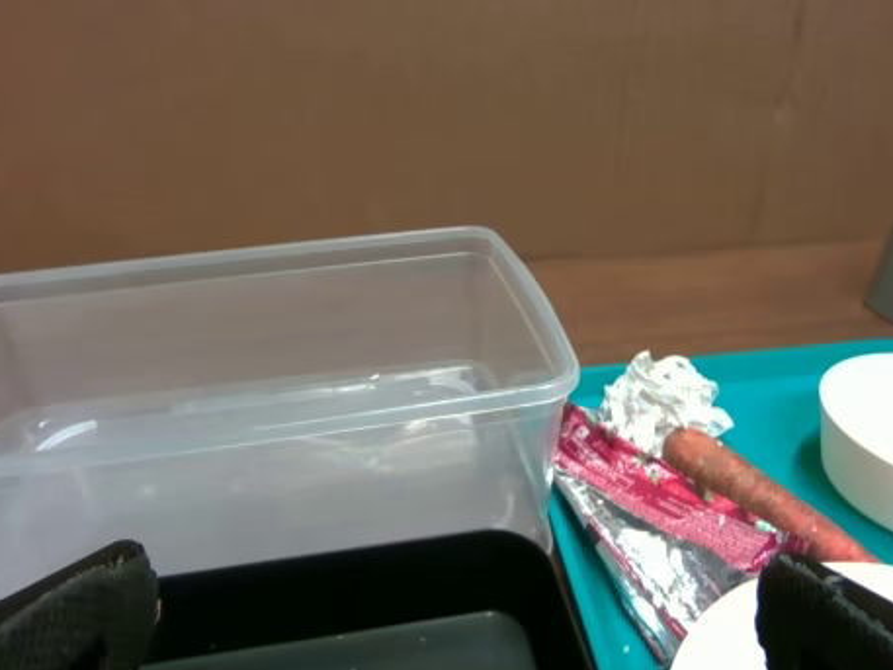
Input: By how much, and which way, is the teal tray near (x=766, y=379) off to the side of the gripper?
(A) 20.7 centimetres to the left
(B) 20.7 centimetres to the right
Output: B
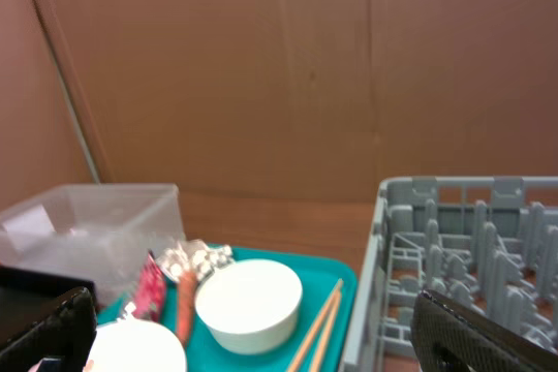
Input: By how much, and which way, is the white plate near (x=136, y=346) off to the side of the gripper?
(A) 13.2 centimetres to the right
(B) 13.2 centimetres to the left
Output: B
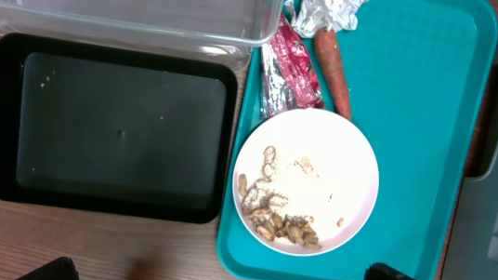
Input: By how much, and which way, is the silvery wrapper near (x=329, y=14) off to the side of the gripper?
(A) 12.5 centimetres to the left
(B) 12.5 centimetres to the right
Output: B
